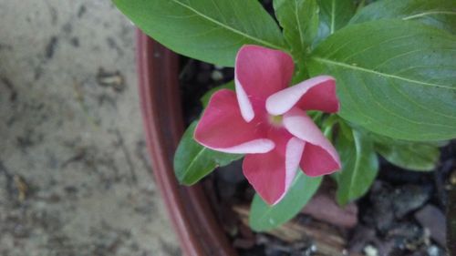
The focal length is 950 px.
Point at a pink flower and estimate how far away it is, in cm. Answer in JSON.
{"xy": [271, 122], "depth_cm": 27.7}
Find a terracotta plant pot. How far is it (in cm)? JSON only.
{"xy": [164, 148], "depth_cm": 37.2}
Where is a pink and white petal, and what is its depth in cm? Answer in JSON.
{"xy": [230, 128], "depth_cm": 27.5}
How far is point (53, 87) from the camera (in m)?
0.482
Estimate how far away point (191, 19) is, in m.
0.298
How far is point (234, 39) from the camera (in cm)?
30.4
